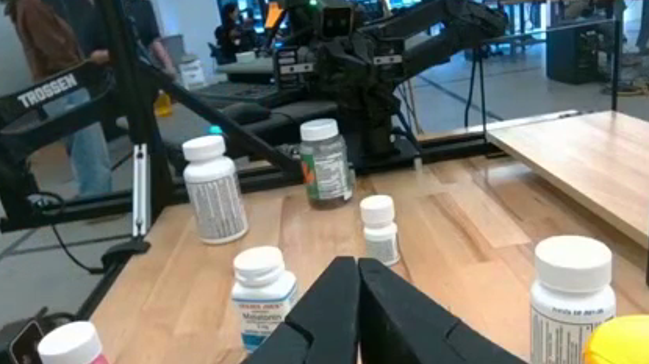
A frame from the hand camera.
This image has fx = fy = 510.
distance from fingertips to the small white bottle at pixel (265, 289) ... 11.4 in
